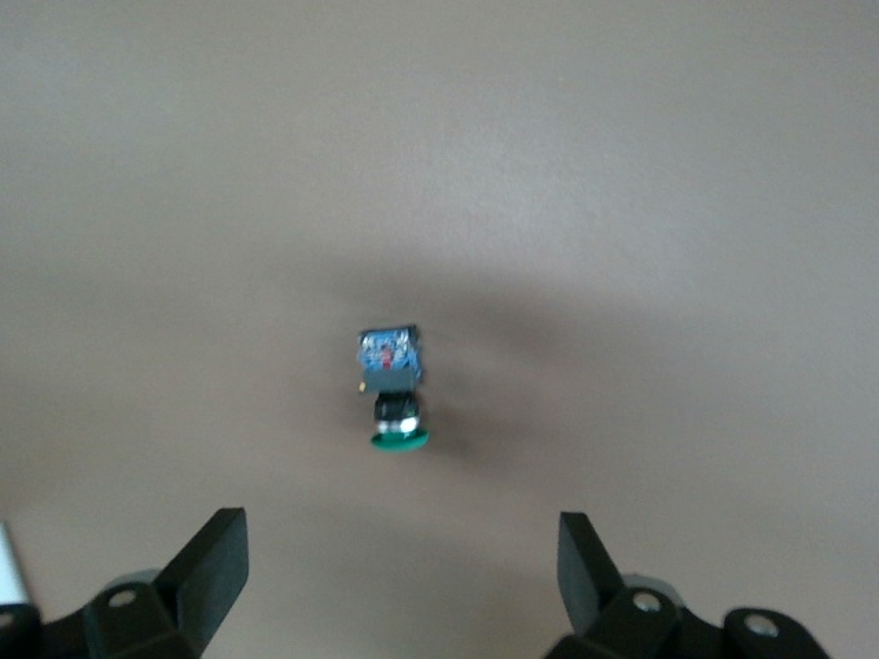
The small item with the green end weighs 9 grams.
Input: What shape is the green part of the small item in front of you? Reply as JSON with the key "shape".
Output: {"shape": "round"}
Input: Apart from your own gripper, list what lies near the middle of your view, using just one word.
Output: Device
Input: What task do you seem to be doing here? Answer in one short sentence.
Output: I seem to be reaching to pick up a small item from a plain surface.
Input: left or right of the jaws: the spot located at <392, 378>
Output: Left.
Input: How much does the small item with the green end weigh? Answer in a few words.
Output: 9 grams
